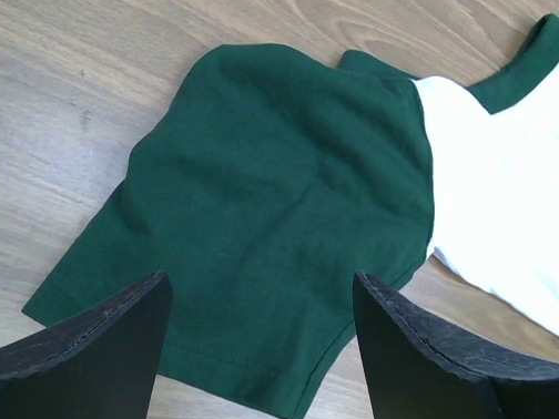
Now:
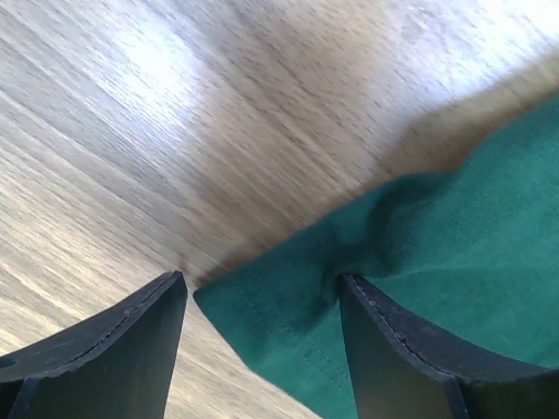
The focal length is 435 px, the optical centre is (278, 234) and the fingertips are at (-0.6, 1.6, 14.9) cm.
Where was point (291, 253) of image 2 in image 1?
[82, 254]
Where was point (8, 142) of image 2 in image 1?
out of view
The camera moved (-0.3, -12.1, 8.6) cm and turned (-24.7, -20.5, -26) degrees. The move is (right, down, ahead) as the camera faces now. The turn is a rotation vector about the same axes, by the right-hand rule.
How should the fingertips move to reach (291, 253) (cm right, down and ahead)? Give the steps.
Match in image 1: (82, 254)
Lens distortion: small
Corrected for the turn = (82, 254) rotated by (24.7, 20.5, 26) degrees = (290, 11)
Parallax in y = 11 - 253 = -242 px
Pixels from centre = 11 - 234 = -223 px
Depth = (focal length × move down - pixels from centre × move ahead) / parallax = (435 × (-12.1) - (-223) × 8.6) / (-242) = (-5263.5 - (-1917.8)) / (-242) = -3345.7 / (-242) = 13.8 cm
Right of the camera = (x - centre x) × depth / focal length = (291 - 278) × 13.8 / 435 = 0.4 cm
Down from the camera = (y - centre y) × depth / focal length = (253 - 234) × 13.8 / 435 = 0.6 cm
From the fingertips = (right, down, depth) - fingertips = (0.4, 0.6, 13.8) - (-0.6, 1.6, 14.9) = (1.0, -1.0, -1.1) cm
Is that point where the fingertips would close? maybe
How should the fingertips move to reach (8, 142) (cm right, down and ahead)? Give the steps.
Match in image 1: out of view, so can't triangulate
Depth ≈ 13.6 cm
Right of the camera = (x - centre x) × depth / focal length = (8 - 278) × 13.6 / 435 = -8.4 cm
Down from the camera = (y - centre y) × depth / focal length = (142 - 234) × 13.6 / 435 = -2.9 cm
From the fingertips = (right, down, depth) - fingertips = (-8.4, -2.9, 13.6) - (-0.6, 1.6, 14.9) = (-7.8, -4.5, -1.3) cm
Is that point where the fingertips would close? no
